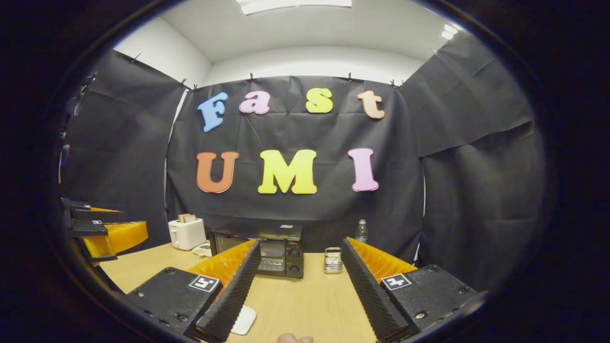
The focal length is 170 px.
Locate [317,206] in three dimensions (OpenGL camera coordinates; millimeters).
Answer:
(71, -229, -938)

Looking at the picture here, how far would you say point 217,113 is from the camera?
1.03m

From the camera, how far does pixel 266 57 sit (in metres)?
1.38

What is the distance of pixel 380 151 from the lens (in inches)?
38.95

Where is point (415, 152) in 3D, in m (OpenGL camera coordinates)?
(0.791, 0.165, -0.985)

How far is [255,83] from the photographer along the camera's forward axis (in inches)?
42.79

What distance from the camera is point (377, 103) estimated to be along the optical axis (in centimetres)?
107.9

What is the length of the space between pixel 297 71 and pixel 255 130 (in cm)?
80.8

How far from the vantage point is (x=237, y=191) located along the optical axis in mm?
943

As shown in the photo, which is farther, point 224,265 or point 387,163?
point 387,163

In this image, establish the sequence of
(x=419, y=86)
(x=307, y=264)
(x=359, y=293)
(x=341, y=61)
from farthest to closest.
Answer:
(x=341, y=61) > (x=419, y=86) > (x=307, y=264) > (x=359, y=293)

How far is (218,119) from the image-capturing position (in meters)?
1.01

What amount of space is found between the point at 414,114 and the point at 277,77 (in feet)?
3.65

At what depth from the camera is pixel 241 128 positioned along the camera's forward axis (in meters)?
1.03

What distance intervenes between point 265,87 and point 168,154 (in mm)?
925

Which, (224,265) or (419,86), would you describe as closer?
(224,265)

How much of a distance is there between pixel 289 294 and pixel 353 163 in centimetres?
86.1

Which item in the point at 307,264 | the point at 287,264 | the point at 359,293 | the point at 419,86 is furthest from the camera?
the point at 419,86

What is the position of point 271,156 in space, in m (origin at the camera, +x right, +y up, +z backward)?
(-0.209, 0.108, -1.007)

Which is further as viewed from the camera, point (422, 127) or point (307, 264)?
point (422, 127)

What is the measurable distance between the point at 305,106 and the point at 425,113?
0.86 metres

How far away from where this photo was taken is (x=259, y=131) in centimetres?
103.6

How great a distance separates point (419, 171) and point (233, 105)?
1447 mm
